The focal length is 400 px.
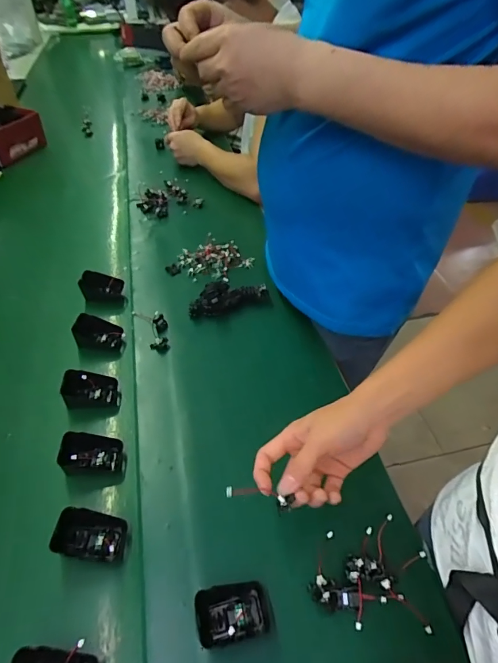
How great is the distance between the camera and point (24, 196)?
41.31 inches

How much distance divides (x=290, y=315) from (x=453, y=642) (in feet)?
1.433

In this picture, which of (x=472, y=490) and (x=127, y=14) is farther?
(x=127, y=14)

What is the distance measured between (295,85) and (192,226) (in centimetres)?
50.4

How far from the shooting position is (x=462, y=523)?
361mm

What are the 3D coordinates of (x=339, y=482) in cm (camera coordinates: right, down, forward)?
(9.2, 15.4, 40.5)

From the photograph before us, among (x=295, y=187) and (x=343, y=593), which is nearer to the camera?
(x=343, y=593)

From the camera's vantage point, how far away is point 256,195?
3.024 feet

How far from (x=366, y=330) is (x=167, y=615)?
42.7 cm

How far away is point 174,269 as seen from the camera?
73.8cm

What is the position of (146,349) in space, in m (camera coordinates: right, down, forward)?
(-0.155, 0.027, 0.603)

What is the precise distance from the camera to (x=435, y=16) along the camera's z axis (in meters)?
0.360

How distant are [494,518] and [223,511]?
0.273 meters

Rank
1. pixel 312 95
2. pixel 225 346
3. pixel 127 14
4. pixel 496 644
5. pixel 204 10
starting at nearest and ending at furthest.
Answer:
pixel 496 644, pixel 312 95, pixel 204 10, pixel 225 346, pixel 127 14

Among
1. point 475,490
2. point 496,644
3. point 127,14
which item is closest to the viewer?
point 496,644

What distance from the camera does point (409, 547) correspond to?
0.431m

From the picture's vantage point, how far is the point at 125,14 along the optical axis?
209.2cm

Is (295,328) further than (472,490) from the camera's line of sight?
Yes

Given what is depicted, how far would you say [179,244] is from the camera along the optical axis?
82.1 centimetres

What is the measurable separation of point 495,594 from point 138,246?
2.370ft

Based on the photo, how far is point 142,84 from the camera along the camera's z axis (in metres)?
1.595

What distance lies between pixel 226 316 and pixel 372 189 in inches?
11.77

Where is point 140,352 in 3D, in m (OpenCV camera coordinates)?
(-0.164, 0.032, 0.597)
